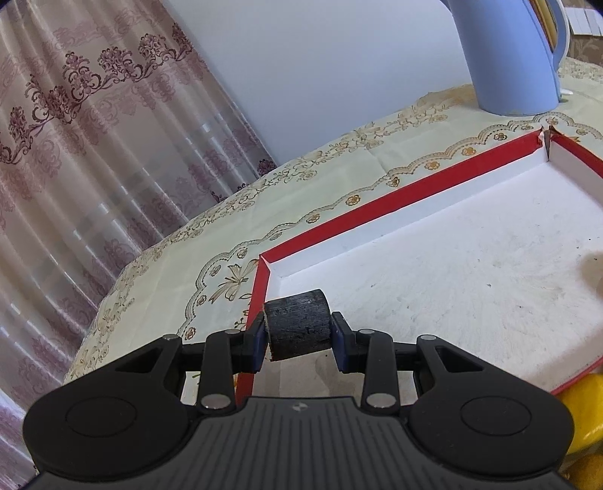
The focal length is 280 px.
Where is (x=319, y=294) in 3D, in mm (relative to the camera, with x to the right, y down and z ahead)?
(10, 22, 140)

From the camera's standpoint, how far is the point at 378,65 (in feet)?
2.843

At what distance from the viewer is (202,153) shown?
3.363 ft

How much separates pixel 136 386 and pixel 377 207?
8.70 inches

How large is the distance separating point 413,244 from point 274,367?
146mm

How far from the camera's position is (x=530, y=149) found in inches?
7.34

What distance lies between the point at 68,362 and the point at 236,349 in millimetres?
809

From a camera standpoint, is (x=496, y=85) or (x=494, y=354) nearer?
(x=494, y=354)

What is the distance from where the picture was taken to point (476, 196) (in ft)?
0.701

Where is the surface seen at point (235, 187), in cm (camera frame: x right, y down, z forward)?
(-27.2, -27.0, 117.0)

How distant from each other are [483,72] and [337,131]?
87.2cm

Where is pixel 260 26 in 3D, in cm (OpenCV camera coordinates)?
(-15.3, -87.9, 84.2)

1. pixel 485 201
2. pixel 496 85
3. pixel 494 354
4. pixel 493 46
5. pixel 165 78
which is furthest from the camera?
pixel 165 78

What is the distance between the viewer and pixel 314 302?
135 millimetres

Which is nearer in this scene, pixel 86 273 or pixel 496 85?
pixel 496 85

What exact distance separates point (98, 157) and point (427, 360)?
1.034 meters

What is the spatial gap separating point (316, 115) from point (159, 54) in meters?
0.728

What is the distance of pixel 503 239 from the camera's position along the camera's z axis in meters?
0.172

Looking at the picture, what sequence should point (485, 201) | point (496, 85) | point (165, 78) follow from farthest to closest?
1. point (165, 78)
2. point (496, 85)
3. point (485, 201)

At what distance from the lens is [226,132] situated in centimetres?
111.8

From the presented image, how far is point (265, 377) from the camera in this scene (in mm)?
190

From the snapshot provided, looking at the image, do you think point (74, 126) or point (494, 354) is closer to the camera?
point (494, 354)

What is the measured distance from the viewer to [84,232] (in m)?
0.698
